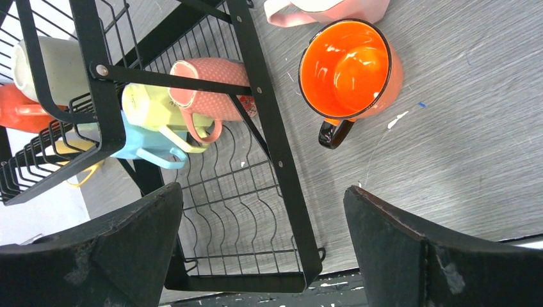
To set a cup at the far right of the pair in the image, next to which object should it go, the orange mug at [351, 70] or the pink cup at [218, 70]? the orange mug
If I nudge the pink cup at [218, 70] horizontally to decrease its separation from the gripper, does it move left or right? right
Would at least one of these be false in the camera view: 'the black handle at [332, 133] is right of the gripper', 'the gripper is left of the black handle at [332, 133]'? no
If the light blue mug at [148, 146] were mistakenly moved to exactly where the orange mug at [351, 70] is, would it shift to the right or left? right
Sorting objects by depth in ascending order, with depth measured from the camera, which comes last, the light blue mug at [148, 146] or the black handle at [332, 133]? the light blue mug
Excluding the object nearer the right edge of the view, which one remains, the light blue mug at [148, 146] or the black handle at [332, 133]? the light blue mug
